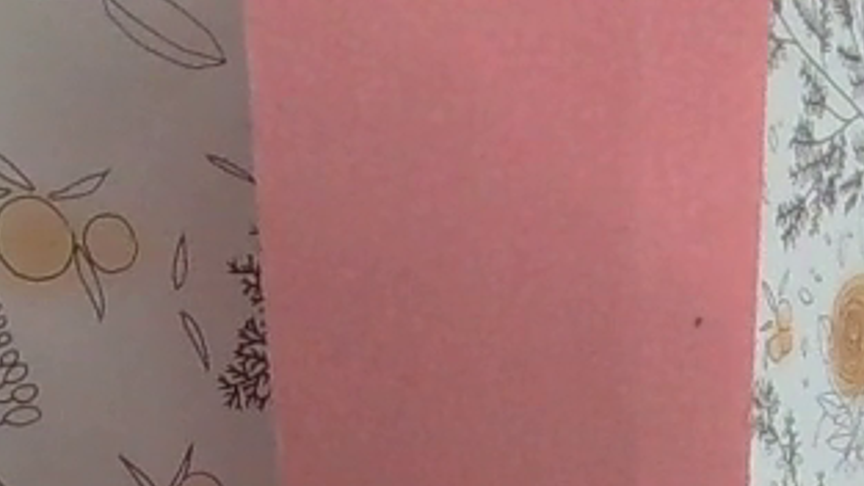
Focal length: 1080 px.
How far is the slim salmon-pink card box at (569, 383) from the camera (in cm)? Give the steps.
Actual size ~ 2.7 cm
Edges: (274, 383), (749, 383)
Apparent size = 749 - 274 = 475 px
Distance from the camera = focal length * actual size / apparent size = 1080 * 2.7 / 475 = 6.1 cm
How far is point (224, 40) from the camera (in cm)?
16.3
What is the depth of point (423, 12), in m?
0.057
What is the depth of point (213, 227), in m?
0.164
